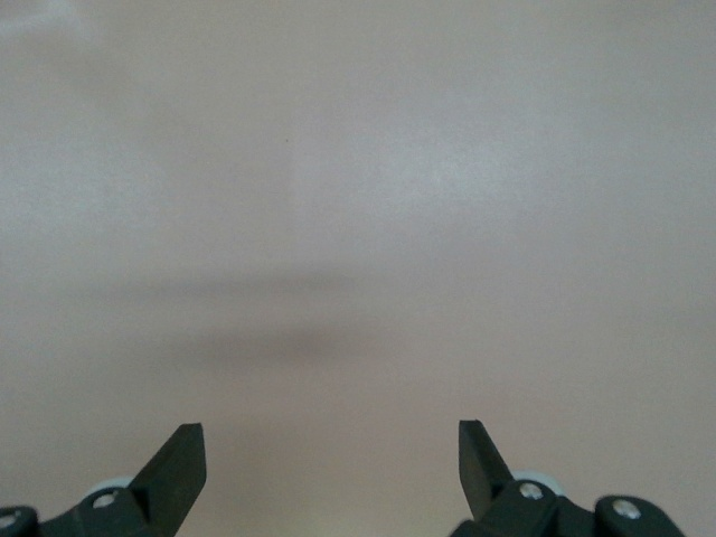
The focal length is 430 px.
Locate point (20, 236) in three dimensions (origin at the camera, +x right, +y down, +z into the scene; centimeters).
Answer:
(-49.5, -4.9, 62.5)

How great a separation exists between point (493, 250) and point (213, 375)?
45.2cm

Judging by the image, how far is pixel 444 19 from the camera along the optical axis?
0.578m

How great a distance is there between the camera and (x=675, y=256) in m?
0.610

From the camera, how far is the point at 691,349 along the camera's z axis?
24.66 inches

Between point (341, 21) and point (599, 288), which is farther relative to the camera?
point (599, 288)

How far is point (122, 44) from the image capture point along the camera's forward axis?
0.587 m

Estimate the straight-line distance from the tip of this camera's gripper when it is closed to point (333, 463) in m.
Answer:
0.552

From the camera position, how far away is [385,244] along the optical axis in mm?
618

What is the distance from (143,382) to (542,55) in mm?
738

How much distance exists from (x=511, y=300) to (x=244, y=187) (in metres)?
0.415

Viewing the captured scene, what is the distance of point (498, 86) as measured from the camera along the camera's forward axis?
0.587 m

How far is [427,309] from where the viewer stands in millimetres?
629

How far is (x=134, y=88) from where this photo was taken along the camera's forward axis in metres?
0.595

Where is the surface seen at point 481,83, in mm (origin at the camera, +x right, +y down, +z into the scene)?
(165, -255, 587)

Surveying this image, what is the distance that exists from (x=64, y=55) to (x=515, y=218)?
664 millimetres

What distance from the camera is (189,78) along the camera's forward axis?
592 mm

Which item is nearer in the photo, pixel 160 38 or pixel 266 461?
pixel 160 38

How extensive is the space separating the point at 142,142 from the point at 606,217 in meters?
0.662

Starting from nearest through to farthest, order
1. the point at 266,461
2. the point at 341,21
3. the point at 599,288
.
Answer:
the point at 341,21
the point at 599,288
the point at 266,461

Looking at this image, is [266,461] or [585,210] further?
[266,461]

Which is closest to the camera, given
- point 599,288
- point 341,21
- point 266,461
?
point 341,21

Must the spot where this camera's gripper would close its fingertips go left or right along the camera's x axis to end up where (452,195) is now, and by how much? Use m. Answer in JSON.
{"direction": "right", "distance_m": 0.139}

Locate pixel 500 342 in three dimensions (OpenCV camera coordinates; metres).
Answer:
(0.205, 0.106, 0.633)

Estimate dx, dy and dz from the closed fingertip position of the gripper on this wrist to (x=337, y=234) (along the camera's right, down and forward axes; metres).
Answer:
(-0.022, -0.111, 0.453)

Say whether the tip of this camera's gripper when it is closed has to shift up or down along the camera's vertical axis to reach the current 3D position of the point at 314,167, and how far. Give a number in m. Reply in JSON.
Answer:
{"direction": "up", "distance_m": 0.204}

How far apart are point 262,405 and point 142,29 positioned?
0.557 meters
